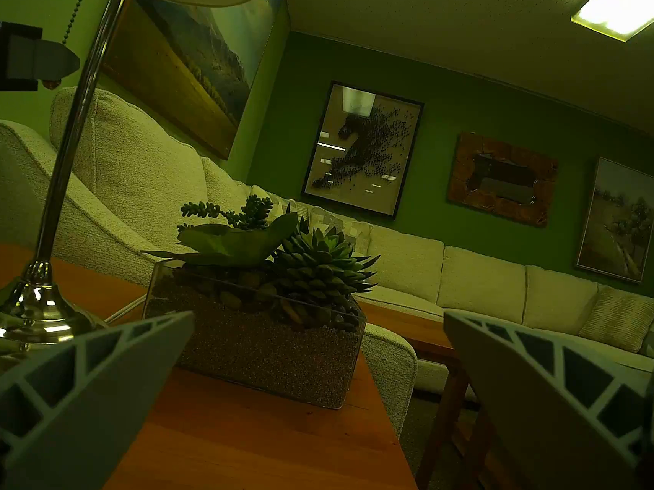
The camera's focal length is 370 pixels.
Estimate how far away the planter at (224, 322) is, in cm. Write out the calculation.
Actual size ~ 20.0 cm
Edge pixels: (146, 300), (356, 359)
Size in the image = sqrt((356 - 146)**2 + (359 - 300)**2) = 218 px
Depth = focal length * actual size / size in the image = 370 * 20.0 / 218 = 33.9 cm
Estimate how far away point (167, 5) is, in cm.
119.0
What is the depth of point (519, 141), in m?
3.00
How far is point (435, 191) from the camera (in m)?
2.97
